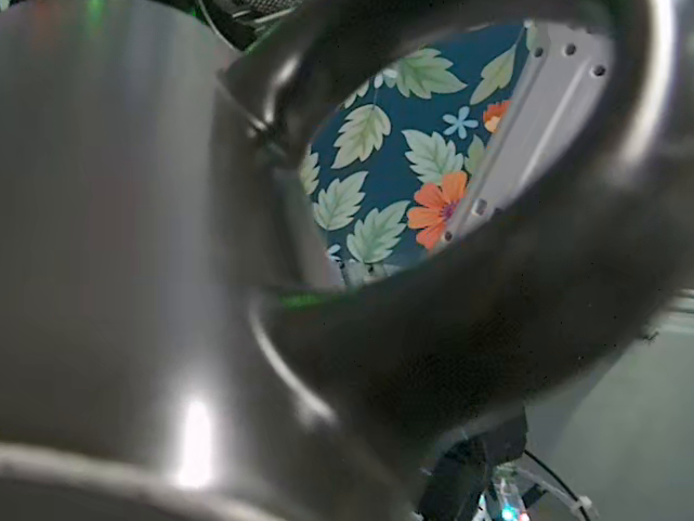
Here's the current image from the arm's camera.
Need the farther of the spot at (348, 173) and the spot at (693, 5) from the camera.
the spot at (348, 173)

Quick one: depth of the spot at (470, 415)?
approximately 68mm

Tell me the distance from the camera to the spot at (670, 36).
approximately 71mm

